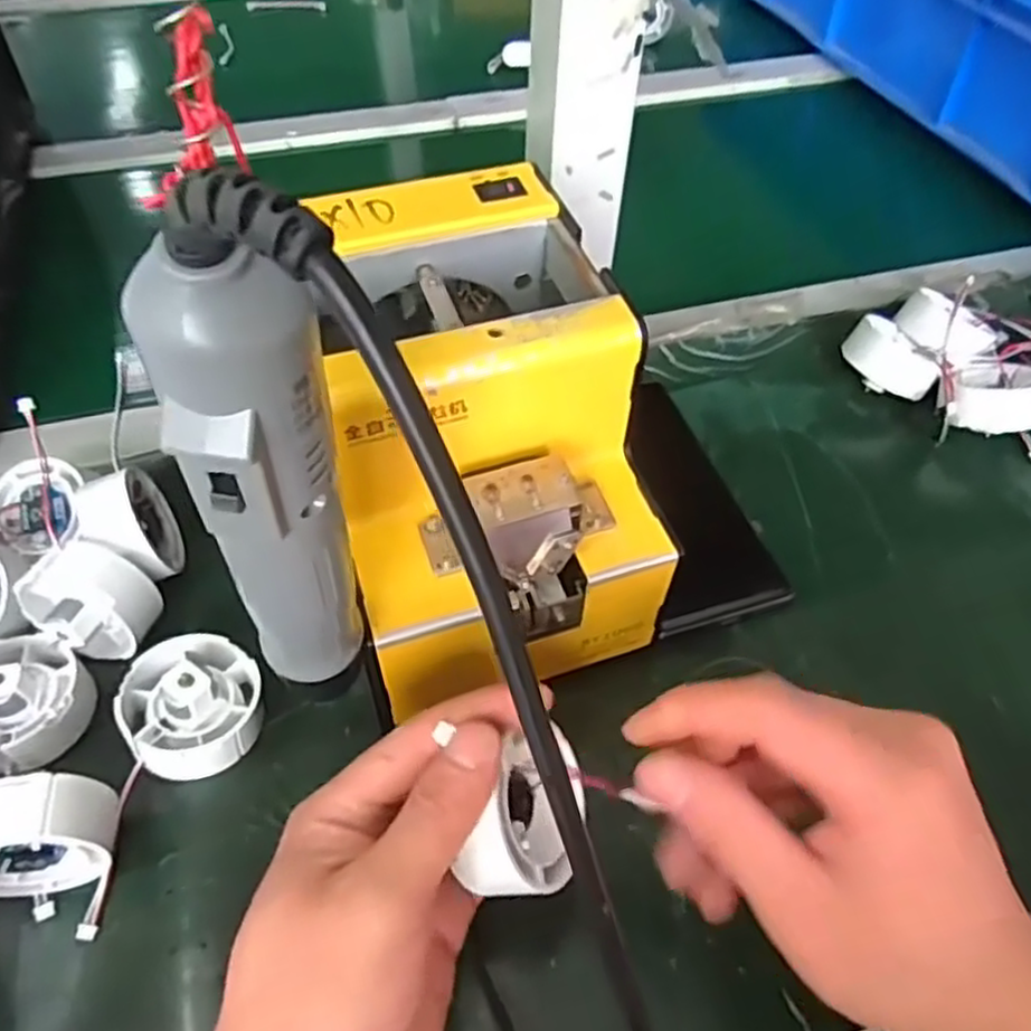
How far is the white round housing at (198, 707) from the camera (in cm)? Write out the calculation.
Endpoints: (113, 707), (264, 707)
True size ≈ 6.2 cm
Size in pixels = 264 − 113 = 151 px
Focal length ≈ 790 px
Distance from the camera = focal length × true size / size in pixels = 790 × 6.2 / 151 = 32.4 cm
